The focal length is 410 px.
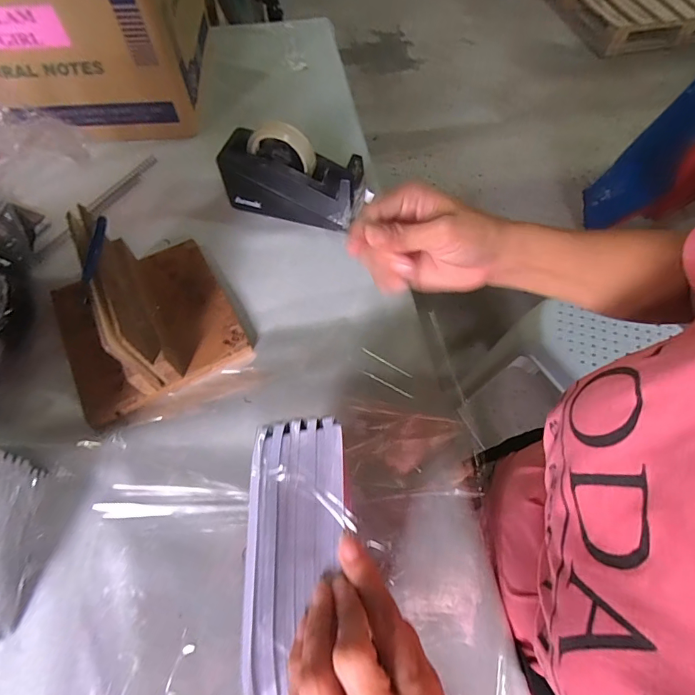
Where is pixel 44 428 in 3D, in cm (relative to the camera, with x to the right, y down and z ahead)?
(-35.0, 9.4, 48.0)

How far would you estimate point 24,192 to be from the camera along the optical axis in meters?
0.622

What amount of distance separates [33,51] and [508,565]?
89.2cm

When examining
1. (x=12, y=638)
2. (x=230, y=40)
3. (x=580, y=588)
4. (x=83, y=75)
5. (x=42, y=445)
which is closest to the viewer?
(x=580, y=588)

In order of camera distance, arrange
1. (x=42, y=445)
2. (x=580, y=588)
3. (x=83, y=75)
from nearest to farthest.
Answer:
(x=580, y=588)
(x=42, y=445)
(x=83, y=75)

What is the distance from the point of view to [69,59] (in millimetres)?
605

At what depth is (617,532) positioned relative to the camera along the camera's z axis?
221mm

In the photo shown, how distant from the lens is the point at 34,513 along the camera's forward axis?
16.78 inches

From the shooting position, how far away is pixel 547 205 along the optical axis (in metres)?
1.717

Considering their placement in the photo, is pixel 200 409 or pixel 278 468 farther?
pixel 200 409

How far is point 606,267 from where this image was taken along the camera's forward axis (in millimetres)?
321

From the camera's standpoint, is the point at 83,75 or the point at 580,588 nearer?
the point at 580,588

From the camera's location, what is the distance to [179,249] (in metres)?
0.585

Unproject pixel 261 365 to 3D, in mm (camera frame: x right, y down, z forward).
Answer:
(-106, 23, 512)

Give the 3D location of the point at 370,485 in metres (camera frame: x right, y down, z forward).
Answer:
(0.025, 0.149, 0.450)

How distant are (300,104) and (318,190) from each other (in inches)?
12.72

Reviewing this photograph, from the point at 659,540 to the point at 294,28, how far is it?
1033 mm

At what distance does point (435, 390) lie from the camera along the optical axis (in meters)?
0.508

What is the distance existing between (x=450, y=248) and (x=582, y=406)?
0.430ft

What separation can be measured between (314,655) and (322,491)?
84 mm

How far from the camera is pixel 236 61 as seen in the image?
0.811m

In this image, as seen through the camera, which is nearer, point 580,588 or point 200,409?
point 580,588

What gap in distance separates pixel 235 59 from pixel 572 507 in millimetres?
936
